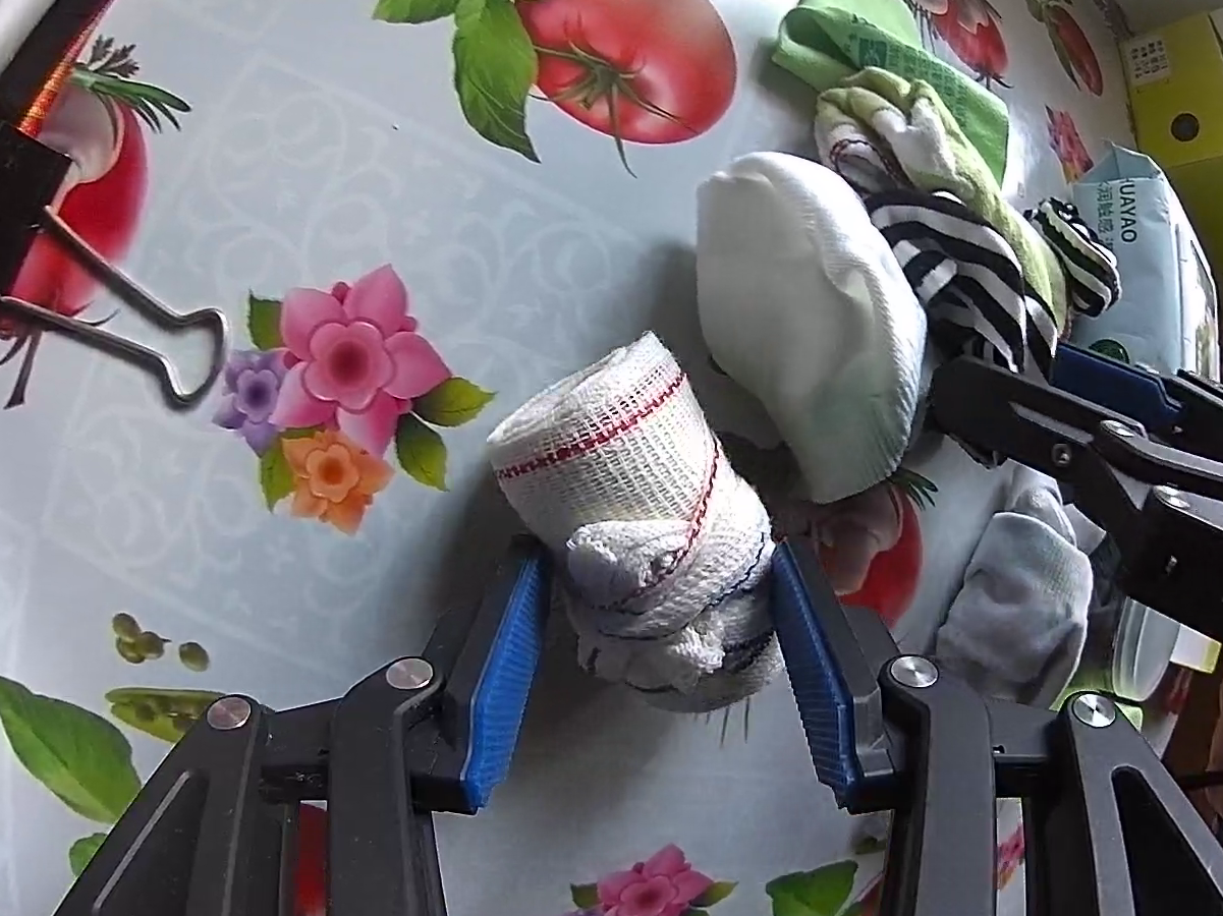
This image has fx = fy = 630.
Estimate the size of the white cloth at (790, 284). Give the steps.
True size: about 7.6 cm
Edges: (718, 173), (901, 457)
Size in pixels = sqrt((901 - 718)^2 + (457 - 173)^2) = 338 px
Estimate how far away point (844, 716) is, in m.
0.073
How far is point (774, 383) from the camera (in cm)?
13.8
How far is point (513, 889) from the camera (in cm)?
13.2
